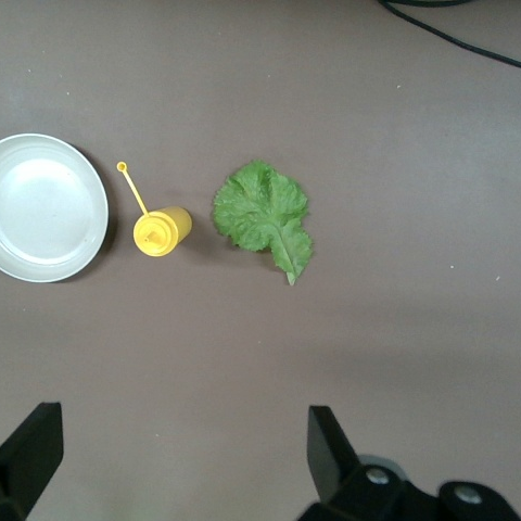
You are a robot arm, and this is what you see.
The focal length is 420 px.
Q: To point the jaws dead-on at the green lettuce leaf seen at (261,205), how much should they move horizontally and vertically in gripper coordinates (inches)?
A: 2.9 right, 3.5 up
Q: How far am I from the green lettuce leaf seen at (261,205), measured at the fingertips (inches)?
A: 16.6
